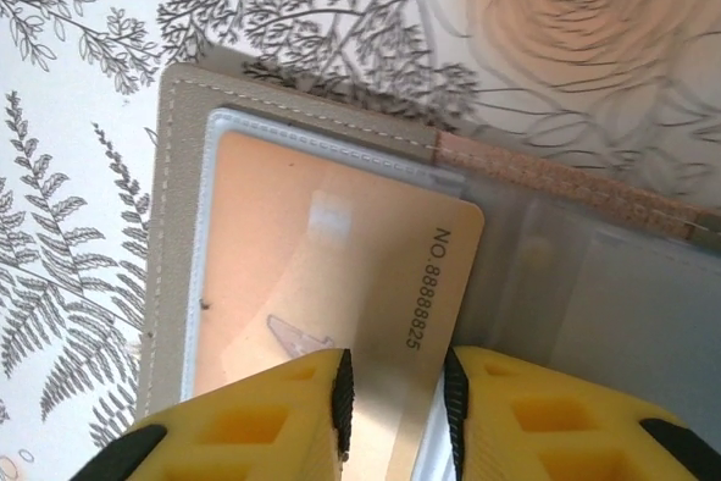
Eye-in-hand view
### Is the gripper currently to the right of the card holder at (634, 310), so that it must move left? Answer in JSON.
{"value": false}

### Is the gripper currently to the right of the gold-brown card at (317, 249), so that it must move left? Answer in JSON.
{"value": true}

### End effector frame, image vertical: up or down toward the card holder at (634, 310)? Answer in JSON.
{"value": "up"}

